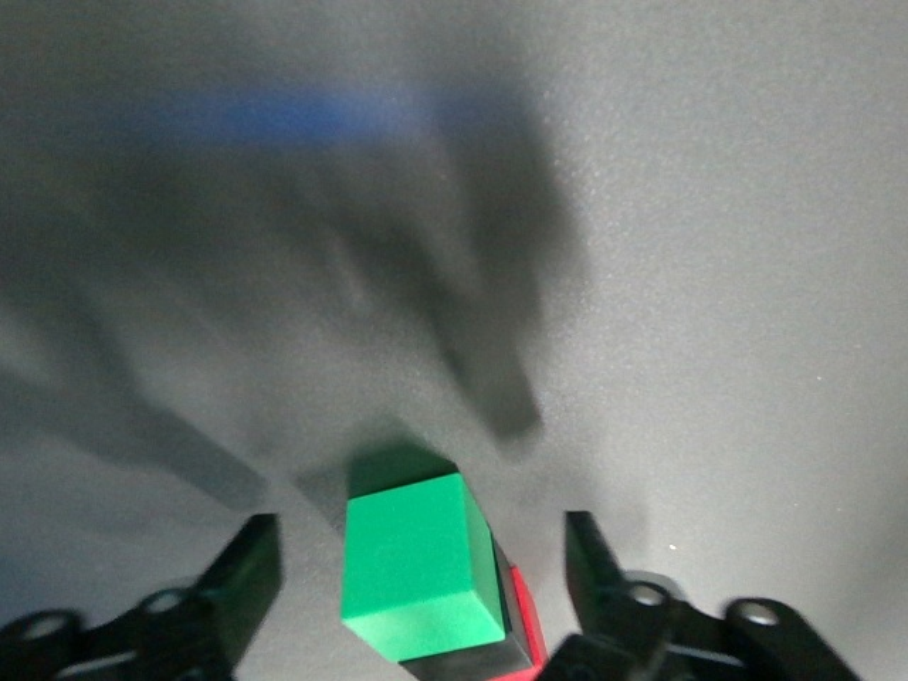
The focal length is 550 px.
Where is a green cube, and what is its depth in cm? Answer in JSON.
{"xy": [420, 578], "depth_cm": 13.2}
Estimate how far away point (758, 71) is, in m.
0.10
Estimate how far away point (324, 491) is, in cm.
15.7
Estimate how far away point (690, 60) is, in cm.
9.6
